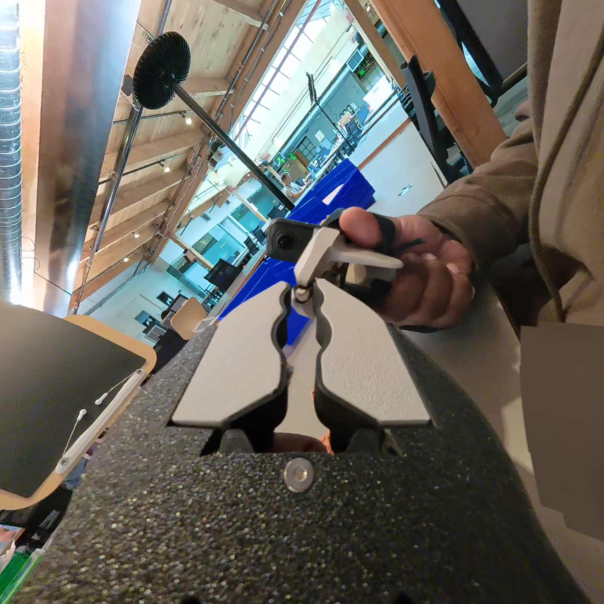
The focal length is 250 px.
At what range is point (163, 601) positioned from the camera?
3.6 cm

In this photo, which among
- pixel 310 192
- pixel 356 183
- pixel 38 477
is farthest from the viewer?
pixel 310 192

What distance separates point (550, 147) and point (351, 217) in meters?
0.122

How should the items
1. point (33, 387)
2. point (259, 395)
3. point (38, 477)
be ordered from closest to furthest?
point (259, 395) < point (38, 477) < point (33, 387)

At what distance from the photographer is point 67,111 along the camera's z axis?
2061 mm

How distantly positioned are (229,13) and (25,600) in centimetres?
564.8

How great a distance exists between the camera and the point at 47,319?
589mm

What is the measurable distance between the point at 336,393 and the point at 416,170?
839mm

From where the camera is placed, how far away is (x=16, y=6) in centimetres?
133.9

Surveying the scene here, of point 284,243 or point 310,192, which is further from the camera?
point 310,192

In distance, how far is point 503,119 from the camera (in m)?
2.089

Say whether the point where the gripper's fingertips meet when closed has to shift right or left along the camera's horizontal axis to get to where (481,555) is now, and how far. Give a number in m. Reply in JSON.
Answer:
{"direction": "right", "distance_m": 0.029}

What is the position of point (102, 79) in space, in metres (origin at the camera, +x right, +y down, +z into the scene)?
(-1.469, -1.640, 1.868)

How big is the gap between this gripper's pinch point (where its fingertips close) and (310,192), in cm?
110.3

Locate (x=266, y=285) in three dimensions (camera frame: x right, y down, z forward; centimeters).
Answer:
(-10.3, -4.7, 73.1)

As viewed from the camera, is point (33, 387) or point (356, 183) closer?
point (33, 387)

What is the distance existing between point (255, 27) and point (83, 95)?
4538 mm

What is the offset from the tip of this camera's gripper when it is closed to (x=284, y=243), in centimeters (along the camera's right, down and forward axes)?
(-1.9, -5.4, 13.1)

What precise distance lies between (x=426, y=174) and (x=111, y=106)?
257.2 centimetres

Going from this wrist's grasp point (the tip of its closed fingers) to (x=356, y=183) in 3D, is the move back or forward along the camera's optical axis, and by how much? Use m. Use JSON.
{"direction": "forward", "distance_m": 0.754}

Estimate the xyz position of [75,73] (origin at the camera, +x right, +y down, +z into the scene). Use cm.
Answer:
(-166.4, -168.3, 186.3)

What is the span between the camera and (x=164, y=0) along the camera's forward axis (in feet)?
9.248

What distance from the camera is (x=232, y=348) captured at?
0.085 metres

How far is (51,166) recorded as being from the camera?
2446 millimetres

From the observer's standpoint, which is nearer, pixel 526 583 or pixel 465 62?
pixel 526 583

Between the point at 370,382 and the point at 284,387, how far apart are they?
0.025 meters

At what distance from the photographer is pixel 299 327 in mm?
470
